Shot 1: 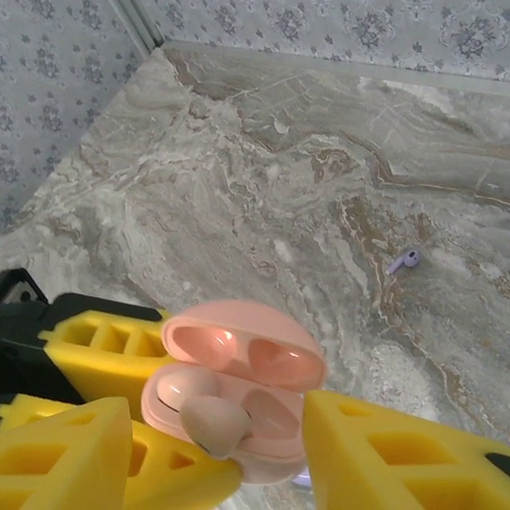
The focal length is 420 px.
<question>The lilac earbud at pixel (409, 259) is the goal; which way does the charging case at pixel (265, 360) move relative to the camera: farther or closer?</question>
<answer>farther</answer>
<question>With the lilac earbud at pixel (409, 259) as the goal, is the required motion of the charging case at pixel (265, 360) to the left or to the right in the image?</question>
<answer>right</answer>
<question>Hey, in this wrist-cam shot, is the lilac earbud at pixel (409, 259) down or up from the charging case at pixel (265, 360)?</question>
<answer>up</answer>
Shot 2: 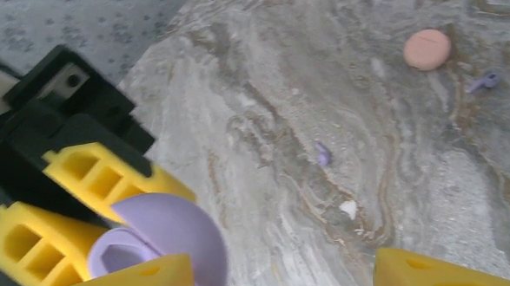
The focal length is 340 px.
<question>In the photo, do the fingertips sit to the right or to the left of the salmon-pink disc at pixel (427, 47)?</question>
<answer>left</answer>
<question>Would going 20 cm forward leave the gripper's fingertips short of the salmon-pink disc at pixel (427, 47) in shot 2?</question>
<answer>yes</answer>
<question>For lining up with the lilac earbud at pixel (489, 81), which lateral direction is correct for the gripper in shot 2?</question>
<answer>right</answer>
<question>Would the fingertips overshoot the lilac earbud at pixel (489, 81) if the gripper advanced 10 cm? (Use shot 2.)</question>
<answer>no</answer>
